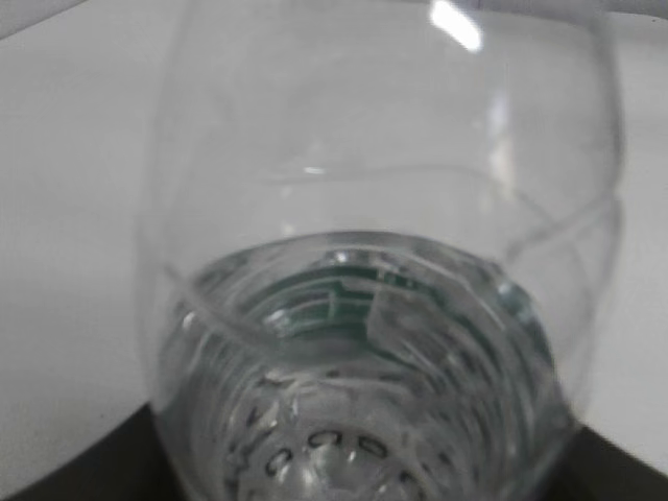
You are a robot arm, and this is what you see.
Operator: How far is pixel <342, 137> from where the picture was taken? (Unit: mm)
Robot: approximately 319 mm
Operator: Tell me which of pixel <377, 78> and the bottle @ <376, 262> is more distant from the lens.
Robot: pixel <377, 78>
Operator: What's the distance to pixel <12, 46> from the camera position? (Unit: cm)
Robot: approximately 40.6 cm
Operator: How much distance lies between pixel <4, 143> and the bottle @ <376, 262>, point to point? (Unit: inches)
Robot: approximately 8.9 in
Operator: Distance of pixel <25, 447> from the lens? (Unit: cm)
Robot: approximately 15.4 cm
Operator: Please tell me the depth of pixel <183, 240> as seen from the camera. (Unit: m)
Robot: approximately 0.239 m
